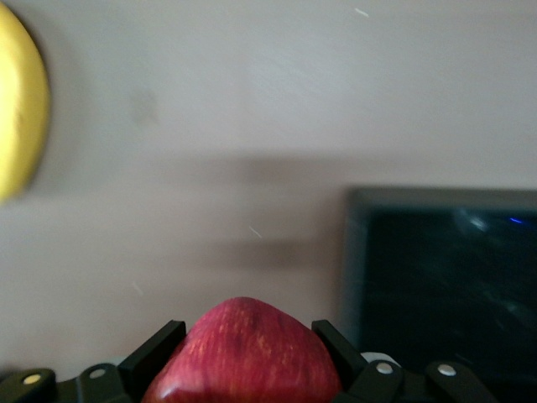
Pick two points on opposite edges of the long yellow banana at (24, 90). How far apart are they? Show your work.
Physical span ~ 14.2 cm
Opposite edges: (24, 28), (24, 186)
Span in the image = 186 - 28 = 158 px
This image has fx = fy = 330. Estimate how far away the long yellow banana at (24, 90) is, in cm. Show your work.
Distance = focal length * physical span / span in the image = 330 * 14.2 / 158 = 29.7 cm
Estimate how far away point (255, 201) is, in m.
0.325
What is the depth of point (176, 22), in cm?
28.1
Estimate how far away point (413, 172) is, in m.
0.312
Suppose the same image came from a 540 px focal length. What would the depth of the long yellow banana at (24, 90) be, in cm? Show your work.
Distance = focal length * physical span / span in the image = 540 * 14.2 / 158 = 48.5 cm
